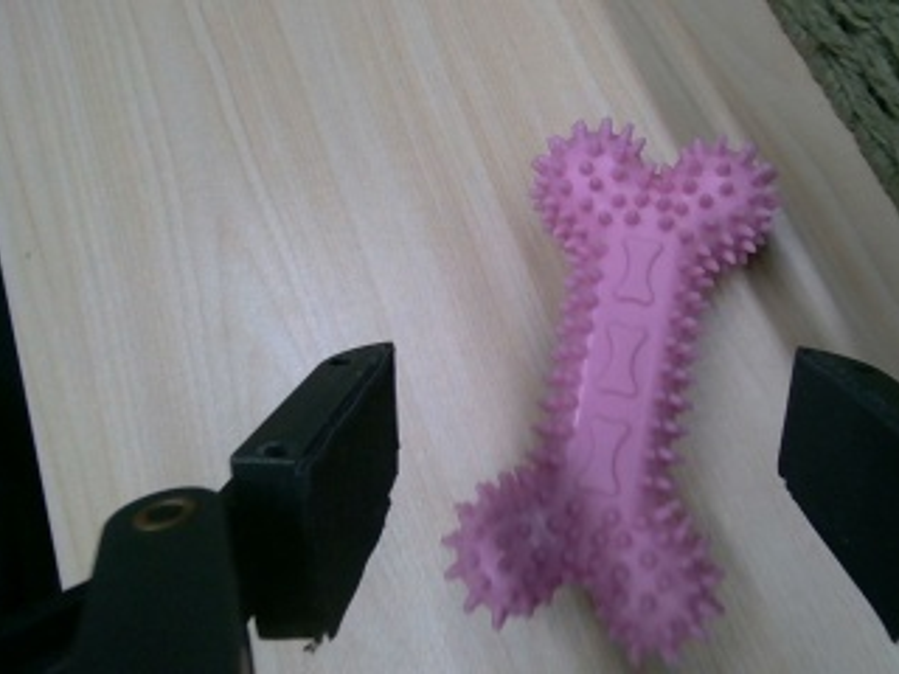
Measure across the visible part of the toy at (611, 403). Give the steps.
Physical span ≈ 9.6 cm
Opposite edges: (580, 589), (653, 162)
Span in pixels = √((653 - 580)² + (589 - 162)²) = 433 px
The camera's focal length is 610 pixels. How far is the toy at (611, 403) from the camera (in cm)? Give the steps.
Distance from the camera = focal length · physical span / span in pixels = 610 · 9.6 / 433 = 13.5 cm
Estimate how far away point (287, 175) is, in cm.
18.3
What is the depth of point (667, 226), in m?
0.137
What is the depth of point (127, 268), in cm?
18.1
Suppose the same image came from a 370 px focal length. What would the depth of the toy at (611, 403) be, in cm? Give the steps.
Distance from the camera = focal length · physical span / span in pixels = 370 · 9.6 / 433 = 8.2 cm
